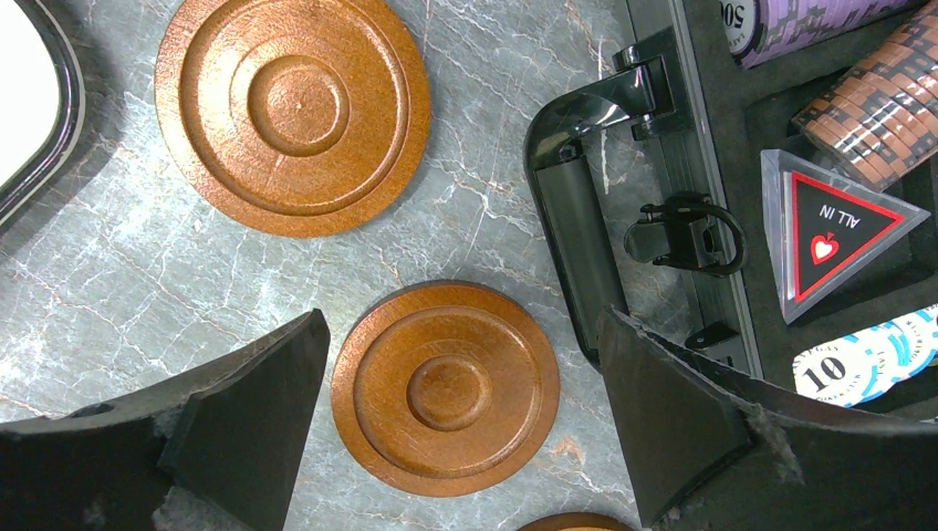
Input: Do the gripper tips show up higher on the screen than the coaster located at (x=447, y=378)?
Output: Yes
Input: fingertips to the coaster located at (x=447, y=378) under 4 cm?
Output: No
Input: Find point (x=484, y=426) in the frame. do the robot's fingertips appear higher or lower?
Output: Higher
